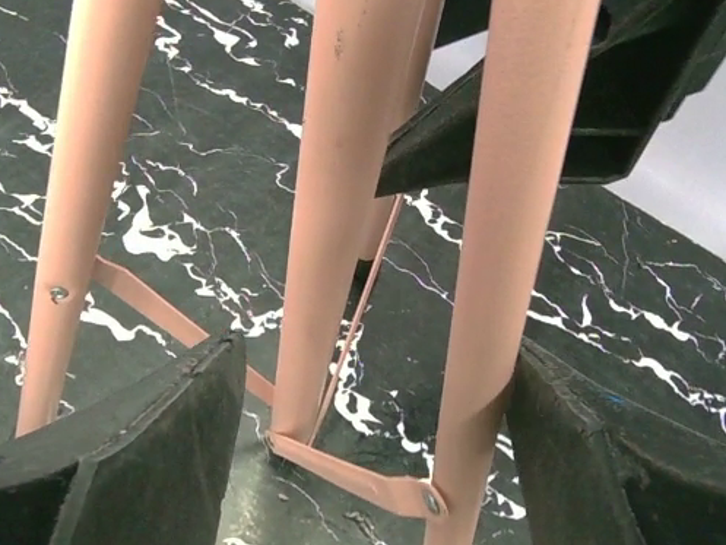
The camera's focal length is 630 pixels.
<question>Distance from camera: which is greater, the surface at <177, 484> or the surface at <698, 275>?</question>
<answer>surface at <698, 275></answer>
<question>Does the camera see the surface at <298, 18> from a shorter distance than the surface at <235, 306>? (Y/N)</question>
<answer>N.</answer>
<question>From the camera, how far is the surface at <307, 15>? Report lengths in cm. Number only.</question>
<answer>50.0</answer>
<question>Estimate the distance between the camera and the surface at <522, 291>. Report lengths in cm. Number only.</question>
<answer>10.9</answer>
<question>Say the depth of the surface at <170, 450>. Report lengths in cm. Number only.</question>
<answer>10.1</answer>
<question>What's the as-the-crow-flies distance from the surface at <698, 275> to the surface at <177, 484>? Report lengths in cm. Number only.</question>
<answer>40.2</answer>
<question>what's the real distance the surface at <235, 306> to the surface at <307, 15>
Report lengths in cm. Number only.</question>
<answer>27.2</answer>
